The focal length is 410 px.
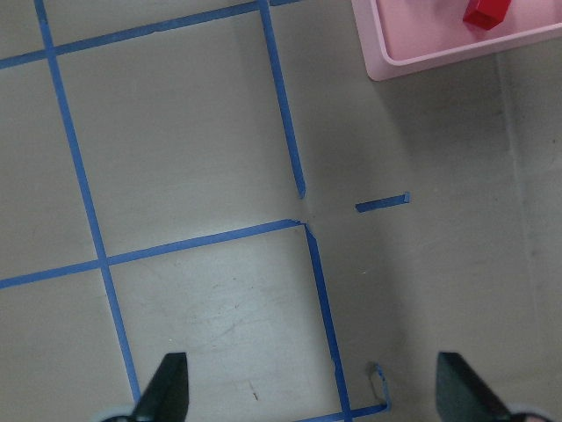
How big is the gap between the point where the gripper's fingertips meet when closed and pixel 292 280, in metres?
0.311

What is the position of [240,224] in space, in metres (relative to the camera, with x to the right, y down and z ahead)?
(-0.049, 0.014, 0.466)

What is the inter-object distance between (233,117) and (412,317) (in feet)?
1.010

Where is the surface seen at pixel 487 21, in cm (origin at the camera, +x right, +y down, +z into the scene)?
(21.3, -19.9, 42.4)

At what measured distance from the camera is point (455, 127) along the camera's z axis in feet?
1.487

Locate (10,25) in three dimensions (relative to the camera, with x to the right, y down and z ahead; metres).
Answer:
(-0.303, -0.207, 0.449)

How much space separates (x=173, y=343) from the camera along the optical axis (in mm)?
479

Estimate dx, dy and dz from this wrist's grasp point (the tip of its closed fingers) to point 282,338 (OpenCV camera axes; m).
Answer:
(-0.014, 0.090, 0.317)

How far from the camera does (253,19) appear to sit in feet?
1.460

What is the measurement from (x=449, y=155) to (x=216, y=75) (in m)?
0.274

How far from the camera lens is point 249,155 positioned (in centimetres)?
45.8

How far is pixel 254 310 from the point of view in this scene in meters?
0.474

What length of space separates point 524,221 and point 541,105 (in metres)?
0.130

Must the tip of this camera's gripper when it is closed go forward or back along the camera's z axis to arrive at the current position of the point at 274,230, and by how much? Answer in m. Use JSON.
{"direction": "forward", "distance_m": 0.306}

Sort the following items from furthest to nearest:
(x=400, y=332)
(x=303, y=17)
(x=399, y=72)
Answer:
(x=400, y=332)
(x=303, y=17)
(x=399, y=72)

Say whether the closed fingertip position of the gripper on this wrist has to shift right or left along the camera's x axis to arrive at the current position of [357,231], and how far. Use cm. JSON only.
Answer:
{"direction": "right", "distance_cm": 7.3}

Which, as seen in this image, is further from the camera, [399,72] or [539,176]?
[539,176]

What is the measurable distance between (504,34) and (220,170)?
34.5 cm

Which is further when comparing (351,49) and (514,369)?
(514,369)

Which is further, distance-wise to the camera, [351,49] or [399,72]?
[351,49]

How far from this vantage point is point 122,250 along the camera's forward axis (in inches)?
18.49

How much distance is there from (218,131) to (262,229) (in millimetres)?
121

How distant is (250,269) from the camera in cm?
47.0

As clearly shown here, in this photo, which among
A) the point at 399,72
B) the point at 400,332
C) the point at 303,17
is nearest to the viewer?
the point at 399,72

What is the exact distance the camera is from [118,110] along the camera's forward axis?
0.456 meters

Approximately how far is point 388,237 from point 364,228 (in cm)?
2.9

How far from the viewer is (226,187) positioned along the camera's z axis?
0.462 meters
